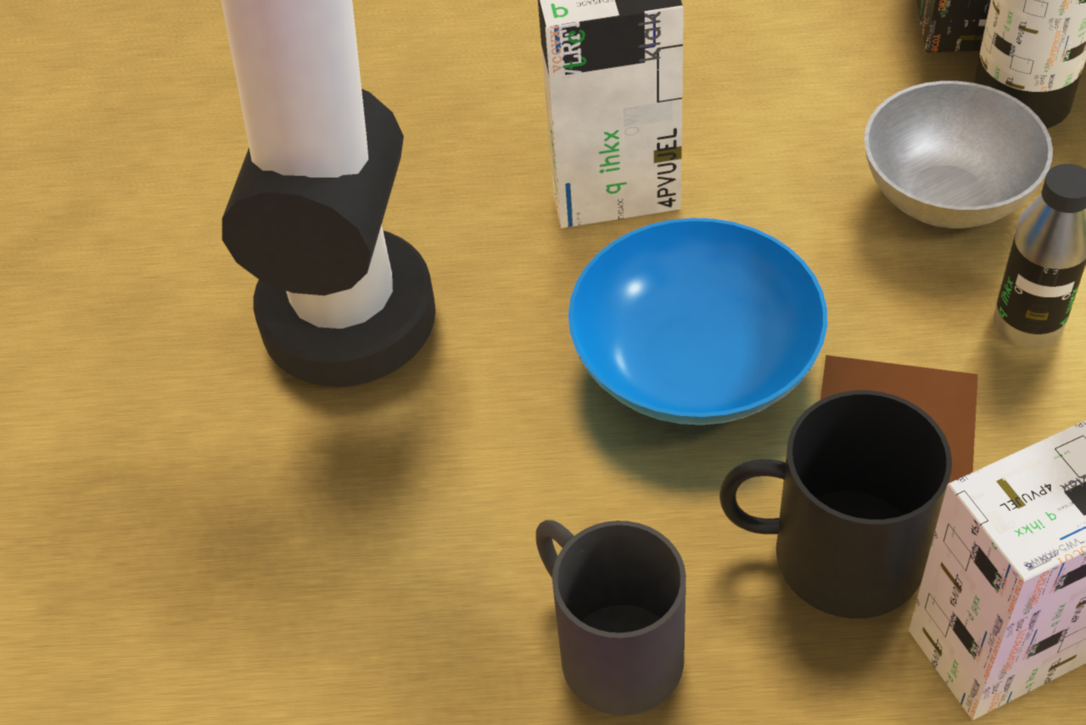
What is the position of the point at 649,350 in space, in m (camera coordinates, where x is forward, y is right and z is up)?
(1.049, 0.073, 0.008)

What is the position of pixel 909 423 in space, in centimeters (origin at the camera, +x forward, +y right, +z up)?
(89.1, 21.4, -3.5)

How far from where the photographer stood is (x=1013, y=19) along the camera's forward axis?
43.03 inches

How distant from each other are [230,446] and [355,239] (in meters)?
0.18

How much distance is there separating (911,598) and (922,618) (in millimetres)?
41

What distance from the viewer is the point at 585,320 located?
40.86 inches

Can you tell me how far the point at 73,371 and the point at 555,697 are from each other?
16.79 inches

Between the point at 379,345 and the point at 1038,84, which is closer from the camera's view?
the point at 379,345

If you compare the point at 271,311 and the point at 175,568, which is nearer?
the point at 175,568

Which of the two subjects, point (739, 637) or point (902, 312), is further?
point (902, 312)

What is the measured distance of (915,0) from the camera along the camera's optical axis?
1.26 metres

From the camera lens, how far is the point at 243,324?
3.580 ft

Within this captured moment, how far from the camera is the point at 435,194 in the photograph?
1.16 m

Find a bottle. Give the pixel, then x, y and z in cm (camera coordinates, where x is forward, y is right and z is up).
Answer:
[1045, 261], at (96.9, 31.9, 6.4)

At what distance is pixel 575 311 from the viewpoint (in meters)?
1.02

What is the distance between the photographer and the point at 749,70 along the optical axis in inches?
48.16

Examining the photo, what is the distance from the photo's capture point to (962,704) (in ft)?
2.88

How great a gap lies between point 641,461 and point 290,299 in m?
0.27
